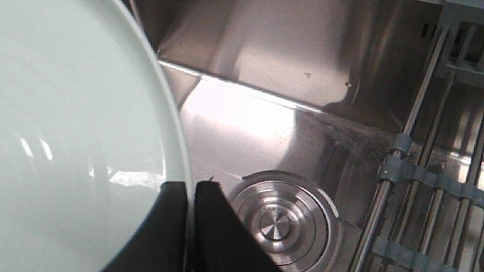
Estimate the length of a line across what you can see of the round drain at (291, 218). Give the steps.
Actual size ≈ 13.4 cm
Opposite edges: (252, 174), (333, 265)
Size in pixels = √((333 − 252)² + (265 − 174)²) = 122 px
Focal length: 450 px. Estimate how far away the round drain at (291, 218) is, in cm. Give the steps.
Distance from the camera = focal length × actual size / size in pixels = 450 × 13.4 / 122 = 49.4 cm
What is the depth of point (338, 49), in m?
0.485
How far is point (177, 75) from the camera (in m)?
0.665
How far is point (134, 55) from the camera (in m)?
0.152
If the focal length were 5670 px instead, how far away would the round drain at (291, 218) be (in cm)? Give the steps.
Distance from the camera = focal length × actual size / size in pixels = 5670 × 13.4 / 122 = 622.8 cm
